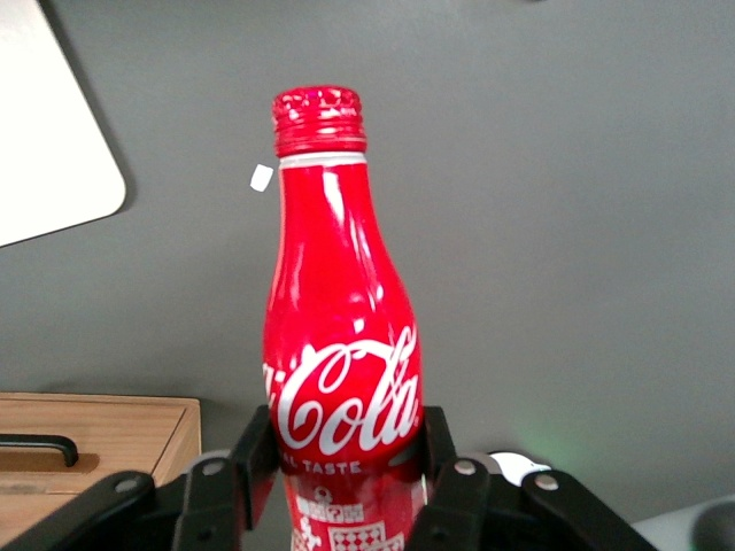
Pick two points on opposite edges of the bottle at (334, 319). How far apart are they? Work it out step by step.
Physical size ≈ 4.3 cm
Endpoints: (266, 322), (414, 316)
Size in pixels = √((414 - 266)² + (322 - 316)²) = 148 px
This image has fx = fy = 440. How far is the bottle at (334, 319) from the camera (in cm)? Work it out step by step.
Distance from the camera = focal length · physical size / size in pixels = 440 · 4.3 / 148 = 12.8 cm
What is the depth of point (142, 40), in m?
0.46
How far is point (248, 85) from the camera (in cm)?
48.2
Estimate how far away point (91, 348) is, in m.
0.56
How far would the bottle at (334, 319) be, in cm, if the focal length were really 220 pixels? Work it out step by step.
Distance from the camera = focal length · physical size / size in pixels = 220 · 4.3 / 148 = 6.4 cm
